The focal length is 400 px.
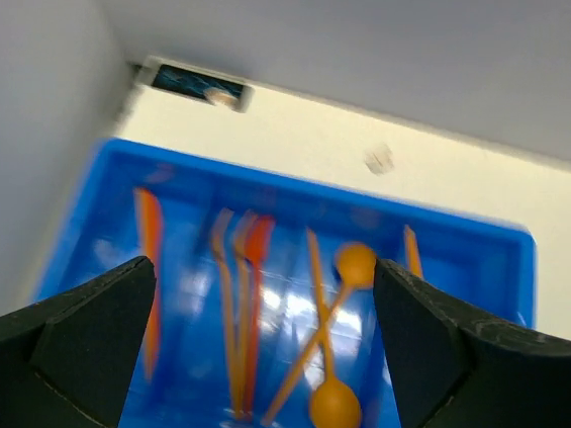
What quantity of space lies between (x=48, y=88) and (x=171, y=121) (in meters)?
0.11

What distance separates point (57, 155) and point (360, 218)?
0.977 ft

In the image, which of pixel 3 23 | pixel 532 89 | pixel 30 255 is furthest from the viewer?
pixel 30 255

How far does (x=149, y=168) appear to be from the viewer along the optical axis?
0.33m

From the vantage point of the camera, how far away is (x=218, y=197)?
1.164 feet

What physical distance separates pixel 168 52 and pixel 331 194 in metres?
0.26

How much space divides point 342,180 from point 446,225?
0.12m

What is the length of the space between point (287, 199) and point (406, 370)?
223 millimetres

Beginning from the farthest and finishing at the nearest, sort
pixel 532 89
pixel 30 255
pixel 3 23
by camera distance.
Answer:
pixel 30 255 > pixel 532 89 > pixel 3 23

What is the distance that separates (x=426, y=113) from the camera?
404 millimetres

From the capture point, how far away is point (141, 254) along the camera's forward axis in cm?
36.2

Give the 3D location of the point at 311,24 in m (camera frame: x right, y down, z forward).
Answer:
(0.022, -0.161, 0.341)

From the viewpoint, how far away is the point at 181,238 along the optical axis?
0.37 metres

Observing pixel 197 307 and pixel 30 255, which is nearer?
pixel 197 307

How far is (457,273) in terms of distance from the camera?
362 mm

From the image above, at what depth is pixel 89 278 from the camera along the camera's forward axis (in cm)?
33.0

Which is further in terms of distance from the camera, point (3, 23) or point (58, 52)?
point (58, 52)

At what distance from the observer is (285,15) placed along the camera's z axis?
0.34m

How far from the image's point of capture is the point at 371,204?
0.30 m

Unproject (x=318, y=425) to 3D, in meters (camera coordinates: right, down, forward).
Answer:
(0.027, 0.172, 0.319)

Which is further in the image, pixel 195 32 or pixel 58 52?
pixel 195 32

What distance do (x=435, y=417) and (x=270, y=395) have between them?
0.27m

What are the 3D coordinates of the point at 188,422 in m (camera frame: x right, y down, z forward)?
(-0.078, 0.168, 0.313)
